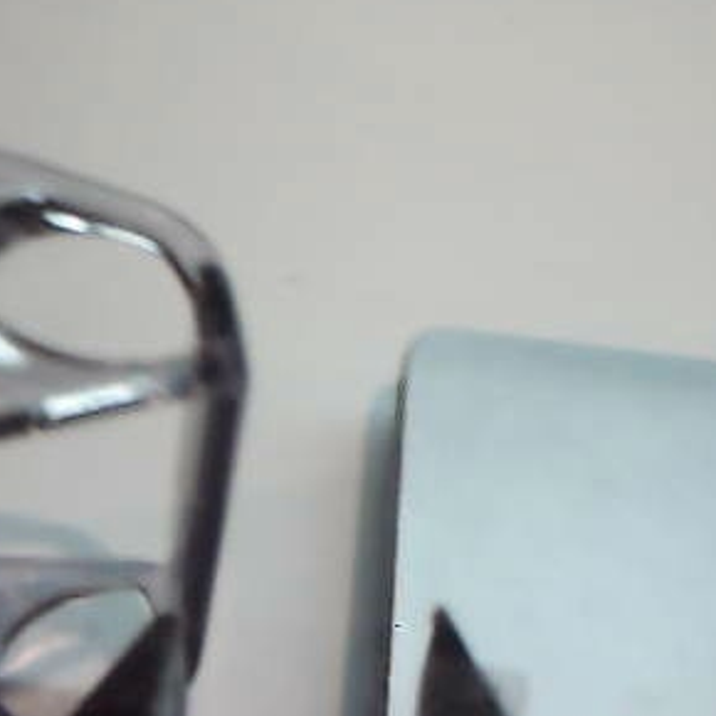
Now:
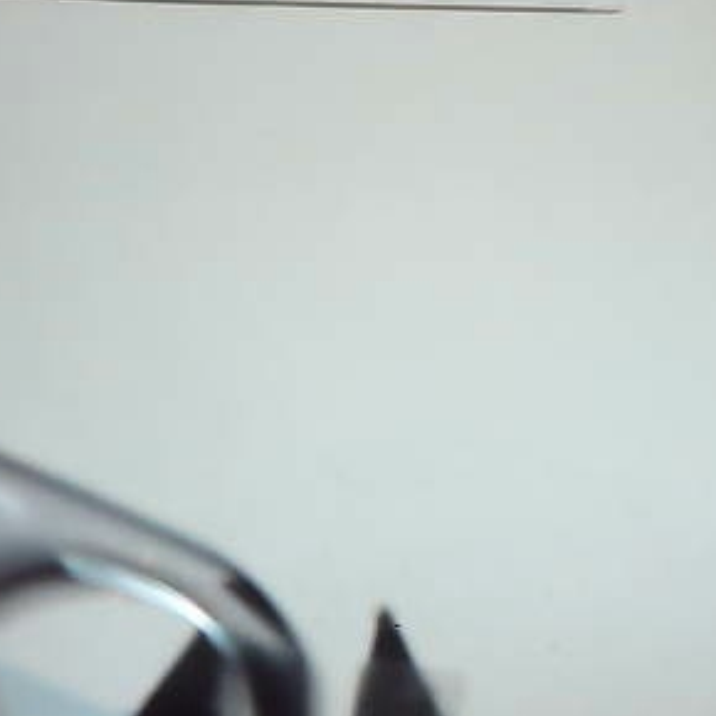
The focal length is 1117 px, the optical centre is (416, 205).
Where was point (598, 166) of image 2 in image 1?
out of view
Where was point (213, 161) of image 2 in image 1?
out of view
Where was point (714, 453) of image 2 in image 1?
out of view
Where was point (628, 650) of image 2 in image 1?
out of view
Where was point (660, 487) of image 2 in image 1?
out of view
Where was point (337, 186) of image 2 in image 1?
out of view
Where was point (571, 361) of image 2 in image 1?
out of view
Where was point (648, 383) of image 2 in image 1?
out of view
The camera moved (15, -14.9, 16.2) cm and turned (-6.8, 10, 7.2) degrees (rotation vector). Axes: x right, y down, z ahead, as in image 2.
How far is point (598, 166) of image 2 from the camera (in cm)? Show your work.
Same point in image 1: out of view, so can't triangulate
Estimated depth: about 27.3 cm
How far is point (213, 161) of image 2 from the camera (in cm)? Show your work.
Same point in image 1: out of view, so can't triangulate
Estimated depth: about 25.3 cm
